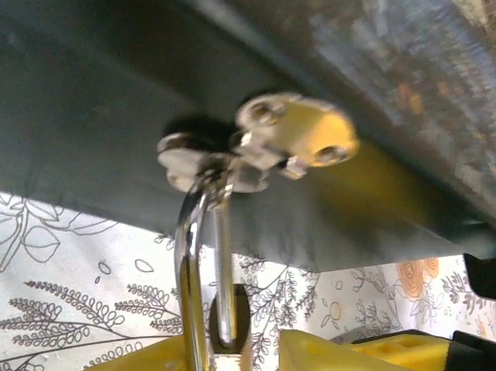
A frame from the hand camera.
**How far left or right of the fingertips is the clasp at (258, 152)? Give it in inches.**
right 0.1 in

